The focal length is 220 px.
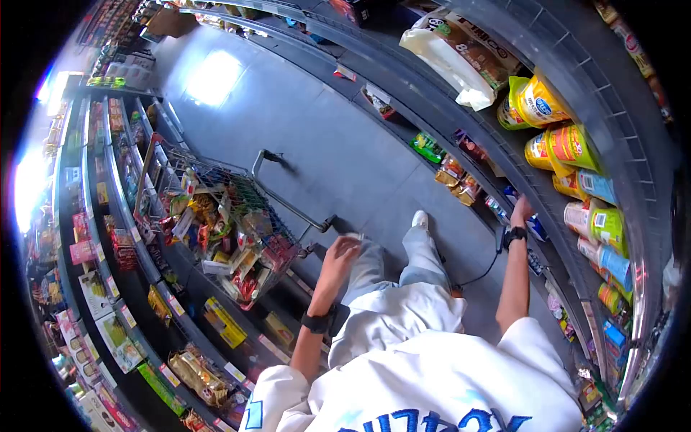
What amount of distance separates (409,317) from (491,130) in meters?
0.407

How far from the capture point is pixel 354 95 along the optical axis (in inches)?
42.55

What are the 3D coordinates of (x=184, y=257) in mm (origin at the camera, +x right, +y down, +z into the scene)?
(-864, 192, 867)

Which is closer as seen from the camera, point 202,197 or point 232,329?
point 202,197

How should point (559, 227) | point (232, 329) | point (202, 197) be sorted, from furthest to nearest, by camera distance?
point (232, 329), point (202, 197), point (559, 227)

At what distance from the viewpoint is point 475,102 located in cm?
32.2

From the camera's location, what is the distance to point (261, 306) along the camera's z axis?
0.992 m

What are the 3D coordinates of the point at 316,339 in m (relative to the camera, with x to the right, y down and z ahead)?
(-0.070, 0.228, 0.372)

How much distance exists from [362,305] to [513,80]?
1.860ft

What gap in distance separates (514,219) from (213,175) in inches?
41.86

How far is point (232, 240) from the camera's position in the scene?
29.88 inches

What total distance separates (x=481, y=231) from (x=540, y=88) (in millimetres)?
996

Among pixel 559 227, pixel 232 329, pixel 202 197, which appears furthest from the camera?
pixel 232 329

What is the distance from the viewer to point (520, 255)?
15.09 inches

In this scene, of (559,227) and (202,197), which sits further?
(202,197)

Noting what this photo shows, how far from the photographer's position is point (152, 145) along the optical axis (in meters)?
1.186

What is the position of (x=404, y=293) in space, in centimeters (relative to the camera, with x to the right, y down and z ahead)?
(10.9, 15.7, 44.6)

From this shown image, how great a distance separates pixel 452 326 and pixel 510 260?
21.1 cm

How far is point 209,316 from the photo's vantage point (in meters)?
0.863

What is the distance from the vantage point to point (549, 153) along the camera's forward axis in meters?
0.258

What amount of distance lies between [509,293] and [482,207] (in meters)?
0.747

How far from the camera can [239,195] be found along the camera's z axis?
828 millimetres
